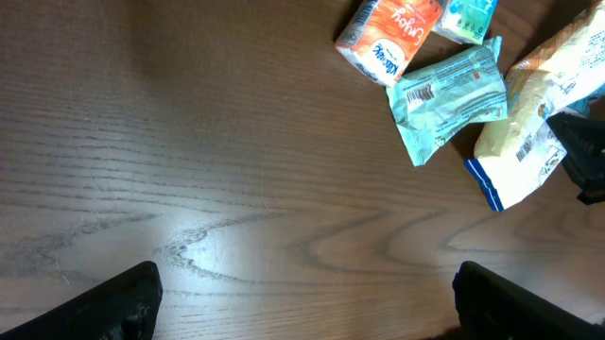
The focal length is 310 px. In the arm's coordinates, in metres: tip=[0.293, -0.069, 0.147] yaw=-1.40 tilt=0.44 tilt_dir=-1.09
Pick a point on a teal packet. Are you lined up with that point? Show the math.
Teal packet: at (448, 95)
Where the gripper would land: (218, 153)
Error right in the image ~ 0.189 m
Error up in the image ~ 0.041 m
Image right, in the arm's axes = (cos(yaw), sin(yaw)) = (cos(-1.40), sin(-1.40)) = (0.170, -0.985)
Image up, in the arm's axes = (-sin(yaw), cos(yaw)) = (0.985, 0.170)
Move = error right * image right + error up * image up = 0.189 * (0.170, -0.985) + 0.041 * (0.985, 0.170) = (0.073, -0.179) m
Target = tip + move = (0.293, -0.069) + (0.073, -0.179) = (0.366, -0.248) m
Length of the move = sqrt(0.073**2 + (-0.179)**2) = 0.193 m
Lined up (within 0.02 m)? 0.193 >= 0.02, so no
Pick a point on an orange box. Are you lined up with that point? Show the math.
Orange box: at (389, 27)
Where the gripper would land: (218, 153)
Error right in the image ~ 0.121 m
Error up in the image ~ 0.090 m
Image right, in the arm's axes = (cos(yaw), sin(yaw)) = (cos(-1.40), sin(-1.40)) = (0.170, -0.985)
Image up, in the arm's axes = (-sin(yaw), cos(yaw)) = (0.985, 0.170)
Move = error right * image right + error up * image up = 0.121 * (0.170, -0.985) + 0.090 * (0.985, 0.170) = (0.109, -0.104) m
Target = tip + move = (0.293, -0.069) + (0.109, -0.104) = (0.402, -0.173) m
Length of the move = sqrt(0.109**2 + (-0.104)**2) = 0.151 m
Lined up (within 0.02 m)? 0.151 >= 0.02, so no
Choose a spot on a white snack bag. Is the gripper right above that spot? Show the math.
White snack bag: at (558, 76)
Where the gripper would land: (218, 153)
Error right in the image ~ 0.335 m
Error up in the image ~ 0.057 m
Image right, in the arm's axes = (cos(yaw), sin(yaw)) = (cos(-1.40), sin(-1.40)) = (0.170, -0.985)
Image up, in the arm's axes = (-sin(yaw), cos(yaw)) = (0.985, 0.170)
Move = error right * image right + error up * image up = 0.335 * (0.170, -0.985) + 0.057 * (0.985, 0.170) = (0.113, -0.320) m
Target = tip + move = (0.293, -0.069) + (0.113, -0.320) = (0.406, -0.389) m
Length of the move = sqrt(0.113**2 + (-0.320)**2) = 0.339 m
Lined up (within 0.02 m)? 0.339 >= 0.02, so no
